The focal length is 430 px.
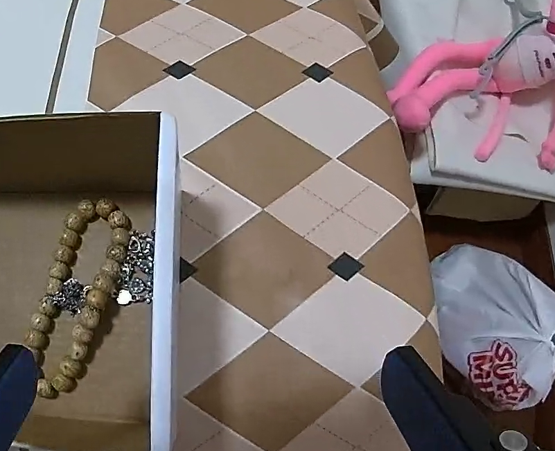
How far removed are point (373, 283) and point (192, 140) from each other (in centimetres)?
11.9

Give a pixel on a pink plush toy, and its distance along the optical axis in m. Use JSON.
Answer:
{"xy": [517, 69], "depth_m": 0.566}

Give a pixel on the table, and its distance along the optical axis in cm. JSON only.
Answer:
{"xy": [280, 208], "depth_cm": 21.6}

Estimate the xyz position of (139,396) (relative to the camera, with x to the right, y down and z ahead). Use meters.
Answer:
(-0.060, 0.077, 0.174)

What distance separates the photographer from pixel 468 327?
55.4cm

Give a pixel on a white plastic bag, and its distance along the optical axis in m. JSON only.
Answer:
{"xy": [501, 332], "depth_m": 0.525}

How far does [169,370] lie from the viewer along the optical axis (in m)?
0.12

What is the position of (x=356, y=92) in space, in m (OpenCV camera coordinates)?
(0.050, -0.080, 0.248)

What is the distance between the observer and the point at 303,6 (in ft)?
0.88

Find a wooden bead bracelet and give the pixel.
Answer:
(80, 283)

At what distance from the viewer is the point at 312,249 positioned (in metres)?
0.21

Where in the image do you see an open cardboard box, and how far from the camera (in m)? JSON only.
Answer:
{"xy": [166, 257], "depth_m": 0.127}

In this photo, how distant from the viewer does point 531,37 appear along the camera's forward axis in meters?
0.54

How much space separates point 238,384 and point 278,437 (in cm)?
3.2

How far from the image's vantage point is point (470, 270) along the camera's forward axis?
0.61m

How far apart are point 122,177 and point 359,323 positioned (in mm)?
132

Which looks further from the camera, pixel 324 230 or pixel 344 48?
pixel 344 48

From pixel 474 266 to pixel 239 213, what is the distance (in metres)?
0.52

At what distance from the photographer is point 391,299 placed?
208mm

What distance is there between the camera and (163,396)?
0.375 feet

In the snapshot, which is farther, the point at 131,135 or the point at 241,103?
the point at 241,103
